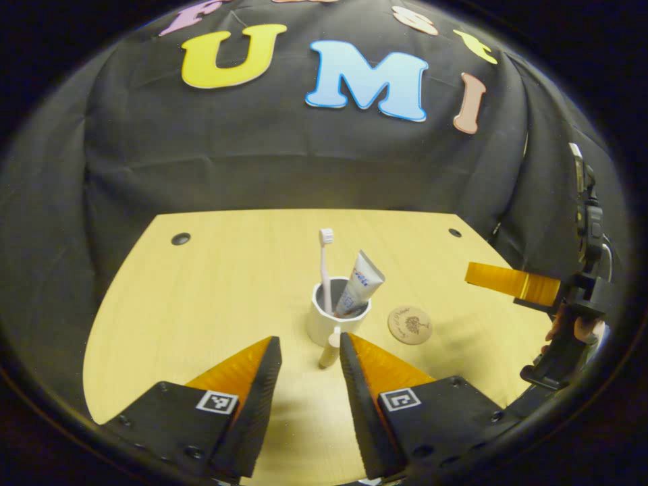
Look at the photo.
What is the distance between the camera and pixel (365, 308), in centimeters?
I'd estimate 28.4 cm.
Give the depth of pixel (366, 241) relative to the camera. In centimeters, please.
It's 59.6 cm away.
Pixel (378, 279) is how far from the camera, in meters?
0.241 m from the camera.
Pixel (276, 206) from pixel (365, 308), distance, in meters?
~0.535 m
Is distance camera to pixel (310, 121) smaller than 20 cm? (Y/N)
N
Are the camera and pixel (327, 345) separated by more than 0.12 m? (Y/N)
Y
